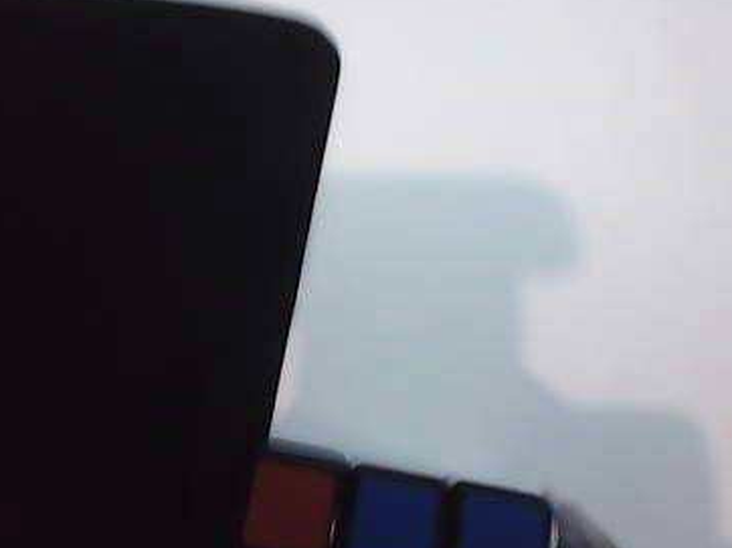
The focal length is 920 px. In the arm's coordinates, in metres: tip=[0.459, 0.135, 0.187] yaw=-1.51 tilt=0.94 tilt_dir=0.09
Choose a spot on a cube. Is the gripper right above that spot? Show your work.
Cube: at (391, 542)
Going straight down, the gripper lands at: (297, 513)
Gap right in the image ≈ 0.018 m
Gap up in the image ≈ -0.004 m
Image right, in the arm's axes = (cos(yaw), sin(yaw)) = (cos(-1.51), sin(-1.51)) = (0.061, -0.998)
Image up, in the arm's axes = (-sin(yaw), cos(yaw)) = (0.998, 0.061)
Move = gap right × image right + gap up × image up = 0.018 × (0.061, -0.998) + (-0.004) × (0.998, 0.061) = (-0.003, -0.018) m
Target = tip + move = (0.459, 0.135) + (-0.003, -0.018) = (0.456, 0.117) m
Length of the move = √((-0.003)² + (-0.018)²) = 0.018 m
Lined up (within 0.02 m)? 0.018 < 0.02, so yes
